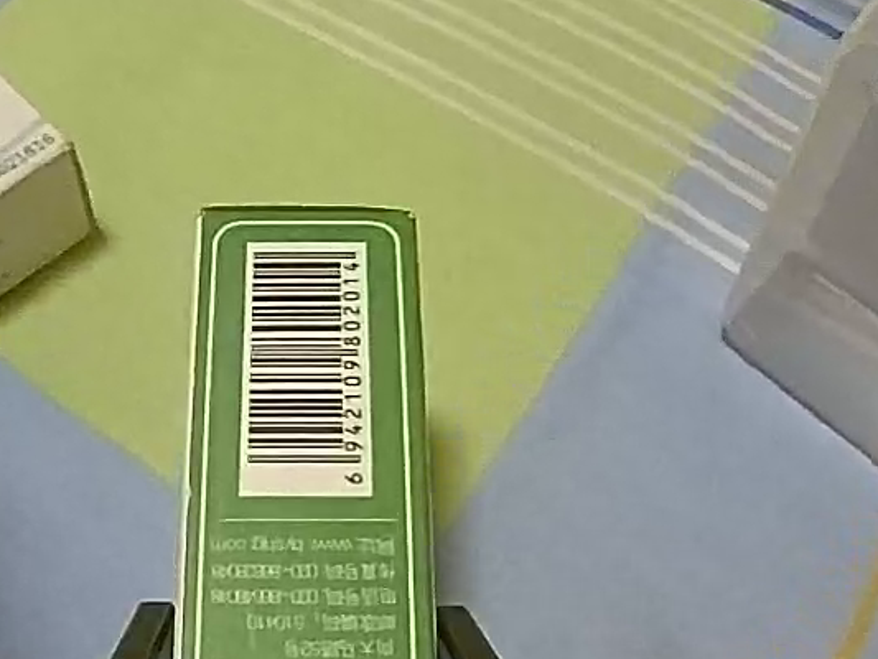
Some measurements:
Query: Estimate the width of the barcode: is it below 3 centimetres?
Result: Yes.
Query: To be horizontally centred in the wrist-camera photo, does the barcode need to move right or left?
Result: Right.
